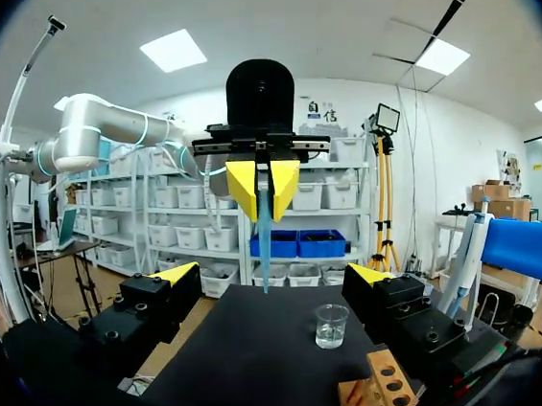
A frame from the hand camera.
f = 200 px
Out of the spot at pixel <409, 212> and the spot at pixel <294, 202>, the one further from the camera is the spot at pixel <409, 212>.
Comparing the spot at pixel <307, 208> and the spot at pixel <394, 191>, the more distant object is the spot at pixel <394, 191>.
A string stretched from the spot at pixel <307, 208> to the spot at pixel <394, 191> would measure 4.2 ft.
